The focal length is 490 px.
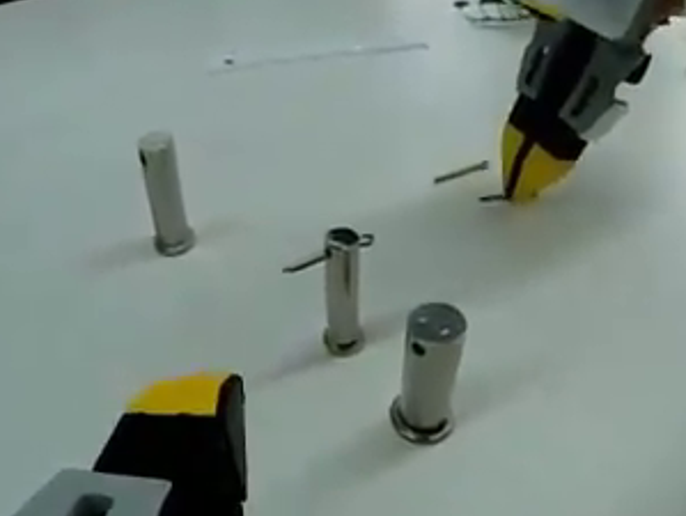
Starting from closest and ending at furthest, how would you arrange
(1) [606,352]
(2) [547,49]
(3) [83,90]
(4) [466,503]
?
(4) [466,503], (1) [606,352], (2) [547,49], (3) [83,90]

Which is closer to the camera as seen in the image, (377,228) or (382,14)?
(377,228)

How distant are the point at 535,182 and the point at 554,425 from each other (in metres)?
0.162

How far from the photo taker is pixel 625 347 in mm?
221

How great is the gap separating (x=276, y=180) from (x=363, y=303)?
123 millimetres

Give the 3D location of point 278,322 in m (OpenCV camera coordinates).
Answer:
(-0.033, 0.032, 0.239)

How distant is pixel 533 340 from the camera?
0.752ft

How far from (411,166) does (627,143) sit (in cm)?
22.9

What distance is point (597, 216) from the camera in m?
0.308

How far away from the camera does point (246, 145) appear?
0.361 metres

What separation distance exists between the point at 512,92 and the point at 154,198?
0.391 m

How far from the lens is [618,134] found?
16.36 inches

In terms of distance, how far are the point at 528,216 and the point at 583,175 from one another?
89mm

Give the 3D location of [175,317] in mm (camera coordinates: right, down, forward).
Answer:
(-86, 32, 237)

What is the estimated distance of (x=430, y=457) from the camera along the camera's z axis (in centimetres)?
18.6

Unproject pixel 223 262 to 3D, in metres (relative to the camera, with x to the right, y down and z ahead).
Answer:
(-0.067, 0.004, 0.268)

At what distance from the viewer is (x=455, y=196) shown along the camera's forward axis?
0.324m

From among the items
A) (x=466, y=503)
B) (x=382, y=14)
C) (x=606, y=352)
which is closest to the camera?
(x=466, y=503)

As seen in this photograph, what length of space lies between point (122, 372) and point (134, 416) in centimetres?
13.5

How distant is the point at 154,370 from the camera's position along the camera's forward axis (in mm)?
213

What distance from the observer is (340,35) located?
58.0cm

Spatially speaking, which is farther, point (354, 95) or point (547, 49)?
point (354, 95)
